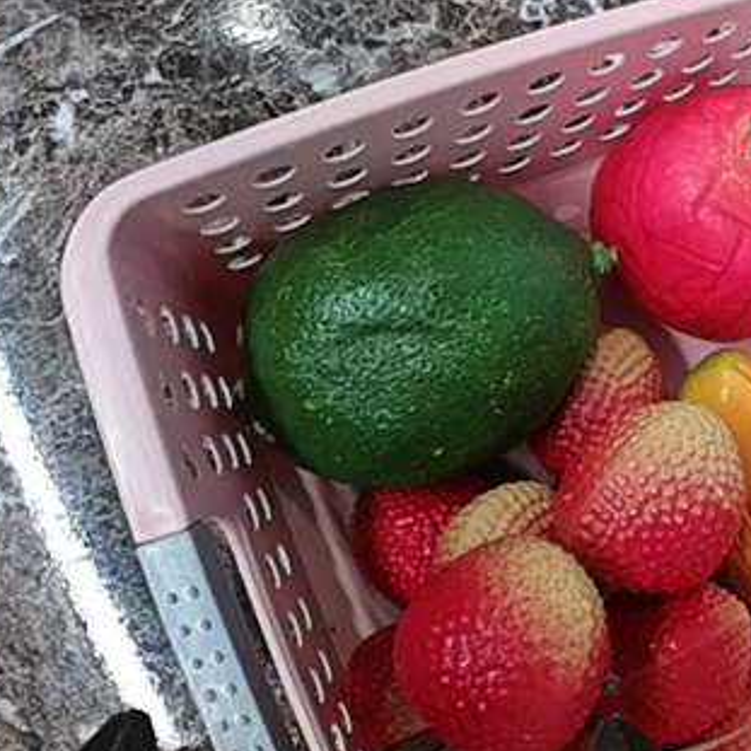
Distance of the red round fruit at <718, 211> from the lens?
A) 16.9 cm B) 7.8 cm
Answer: A
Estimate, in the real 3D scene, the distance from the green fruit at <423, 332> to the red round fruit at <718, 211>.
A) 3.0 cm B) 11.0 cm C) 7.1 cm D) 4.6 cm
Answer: C
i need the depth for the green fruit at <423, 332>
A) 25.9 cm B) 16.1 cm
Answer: B
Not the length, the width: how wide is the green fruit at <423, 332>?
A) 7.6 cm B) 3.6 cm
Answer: A
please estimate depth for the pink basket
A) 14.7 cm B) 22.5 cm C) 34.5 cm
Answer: A
